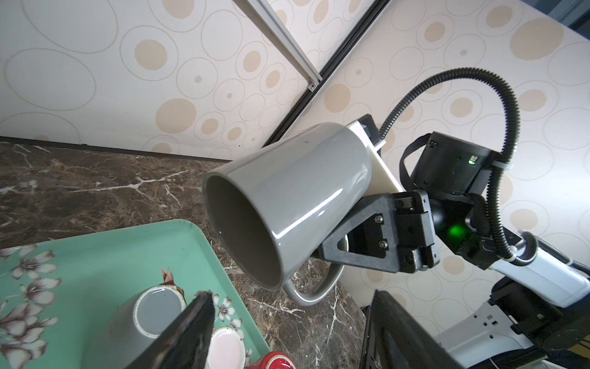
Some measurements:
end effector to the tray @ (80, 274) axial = 13.5 centimeters
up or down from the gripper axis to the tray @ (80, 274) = down
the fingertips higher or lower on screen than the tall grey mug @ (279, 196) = lower
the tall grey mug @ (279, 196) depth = 10.8 centimeters
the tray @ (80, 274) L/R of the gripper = left
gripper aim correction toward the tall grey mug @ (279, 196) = 0.7 centimeters to the left, 3.4 centimeters up
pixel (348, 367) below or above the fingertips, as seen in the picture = below
